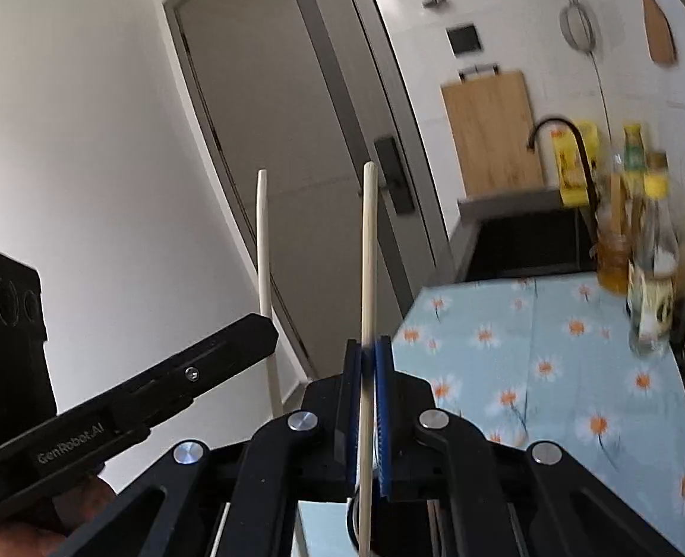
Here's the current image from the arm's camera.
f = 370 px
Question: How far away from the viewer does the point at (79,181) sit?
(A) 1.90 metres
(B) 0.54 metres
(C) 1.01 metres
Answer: C

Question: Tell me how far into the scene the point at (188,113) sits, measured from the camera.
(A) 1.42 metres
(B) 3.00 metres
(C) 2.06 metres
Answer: A

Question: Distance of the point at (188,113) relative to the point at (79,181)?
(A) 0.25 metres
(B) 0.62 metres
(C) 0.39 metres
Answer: B

